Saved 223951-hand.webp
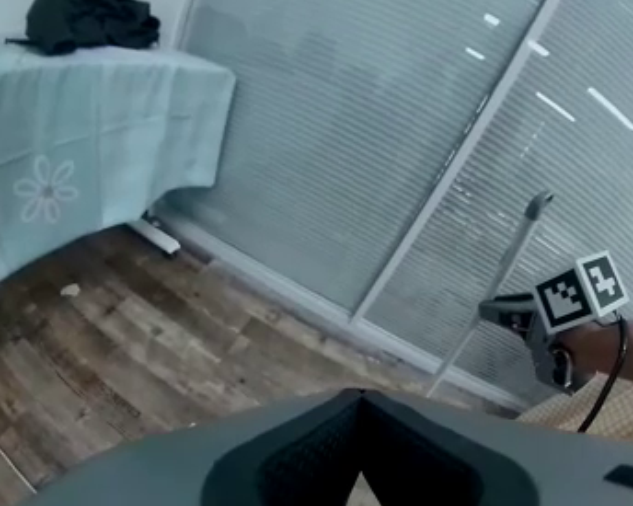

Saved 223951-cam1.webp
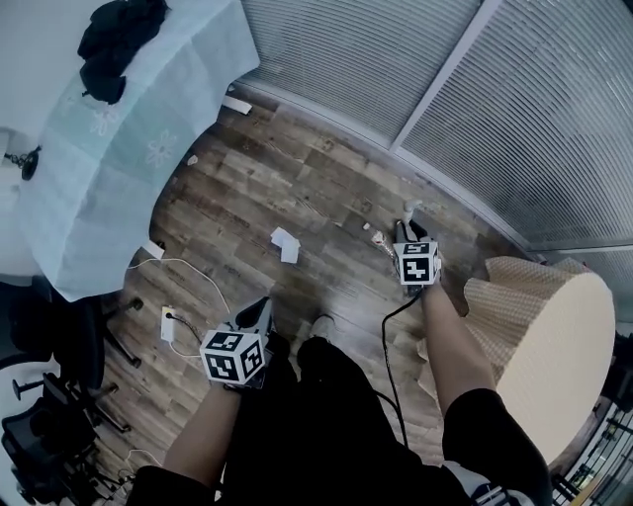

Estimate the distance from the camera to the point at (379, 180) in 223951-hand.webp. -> 86.7 centimetres
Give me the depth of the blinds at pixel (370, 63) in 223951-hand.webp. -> 71.3 centimetres
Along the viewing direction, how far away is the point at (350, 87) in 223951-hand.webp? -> 76.6 centimetres
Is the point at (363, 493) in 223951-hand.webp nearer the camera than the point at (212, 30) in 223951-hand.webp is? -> yep
